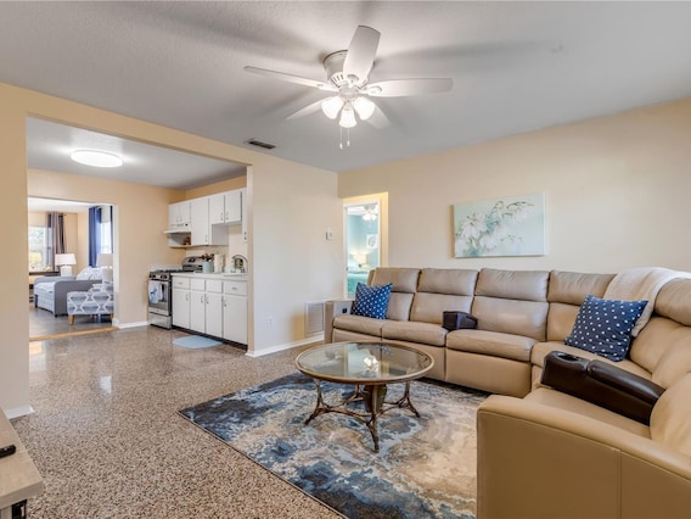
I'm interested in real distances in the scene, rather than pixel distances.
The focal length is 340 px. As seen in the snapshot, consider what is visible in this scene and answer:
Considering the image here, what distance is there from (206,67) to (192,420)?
8.18 feet

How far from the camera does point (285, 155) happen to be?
14.3 feet

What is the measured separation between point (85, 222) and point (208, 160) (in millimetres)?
7050

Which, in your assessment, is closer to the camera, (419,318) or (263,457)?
(263,457)

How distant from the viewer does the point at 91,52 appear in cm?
218

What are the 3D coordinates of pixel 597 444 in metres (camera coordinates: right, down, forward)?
(0.74, 0.54, 0.98)

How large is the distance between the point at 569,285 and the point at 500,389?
1.12 meters

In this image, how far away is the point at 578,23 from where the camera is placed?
1.88 metres

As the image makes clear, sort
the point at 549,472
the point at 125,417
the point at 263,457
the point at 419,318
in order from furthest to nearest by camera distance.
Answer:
the point at 419,318
the point at 125,417
the point at 263,457
the point at 549,472

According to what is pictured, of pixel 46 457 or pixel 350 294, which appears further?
pixel 350 294

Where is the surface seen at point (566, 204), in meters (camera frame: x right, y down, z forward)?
(2.20, -0.55, 3.35)

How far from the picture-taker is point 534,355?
2.61 meters

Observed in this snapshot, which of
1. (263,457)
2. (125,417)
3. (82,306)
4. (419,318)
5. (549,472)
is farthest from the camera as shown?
(82,306)

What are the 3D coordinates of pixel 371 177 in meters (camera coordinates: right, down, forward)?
(0.38, -1.20, 4.94)

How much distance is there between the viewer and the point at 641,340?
2203 millimetres

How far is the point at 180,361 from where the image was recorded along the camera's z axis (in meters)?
3.93

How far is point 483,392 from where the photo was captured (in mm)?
2994

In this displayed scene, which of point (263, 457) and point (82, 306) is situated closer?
point (263, 457)

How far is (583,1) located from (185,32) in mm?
2166

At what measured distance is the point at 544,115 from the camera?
3102mm

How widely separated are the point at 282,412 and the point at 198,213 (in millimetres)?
4233

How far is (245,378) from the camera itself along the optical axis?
338 cm

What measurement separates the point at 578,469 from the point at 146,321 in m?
6.68
